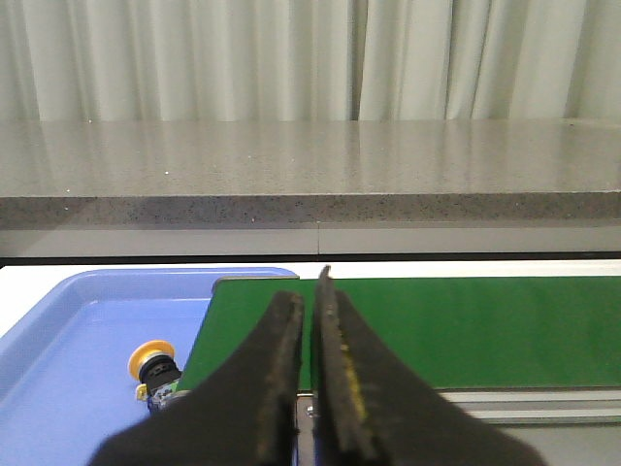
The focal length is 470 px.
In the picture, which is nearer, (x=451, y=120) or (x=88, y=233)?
(x=88, y=233)

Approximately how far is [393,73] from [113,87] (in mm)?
677

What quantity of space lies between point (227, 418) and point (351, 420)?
1.7 cm

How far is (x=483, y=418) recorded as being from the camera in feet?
1.021

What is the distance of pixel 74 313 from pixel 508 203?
1.734ft

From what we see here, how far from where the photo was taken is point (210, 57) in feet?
3.716

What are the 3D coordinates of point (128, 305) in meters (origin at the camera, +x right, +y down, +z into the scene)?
(-0.204, 0.105, 0.533)

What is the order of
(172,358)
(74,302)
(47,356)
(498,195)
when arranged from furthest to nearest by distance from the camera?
(498,195), (74,302), (47,356), (172,358)

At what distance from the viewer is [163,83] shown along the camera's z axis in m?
1.152

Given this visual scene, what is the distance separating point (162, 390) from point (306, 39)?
937 mm

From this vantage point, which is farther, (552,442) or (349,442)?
(552,442)

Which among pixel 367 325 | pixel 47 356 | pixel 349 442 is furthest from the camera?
pixel 47 356

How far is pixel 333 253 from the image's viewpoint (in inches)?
25.38

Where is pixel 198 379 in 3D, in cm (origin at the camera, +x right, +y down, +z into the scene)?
(-7.4, 11.0, 31.4)

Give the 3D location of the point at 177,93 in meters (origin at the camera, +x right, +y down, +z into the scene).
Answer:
(-0.327, -0.286, 1.163)

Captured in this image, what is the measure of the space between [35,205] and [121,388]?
324 mm

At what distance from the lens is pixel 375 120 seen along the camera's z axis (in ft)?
3.929

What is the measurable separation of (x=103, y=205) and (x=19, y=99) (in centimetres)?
72.3

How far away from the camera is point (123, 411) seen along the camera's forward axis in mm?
378

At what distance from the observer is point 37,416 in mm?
371

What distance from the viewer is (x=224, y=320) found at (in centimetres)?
38.2

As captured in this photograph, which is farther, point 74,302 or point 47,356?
point 74,302

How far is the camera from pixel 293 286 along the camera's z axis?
43.2cm
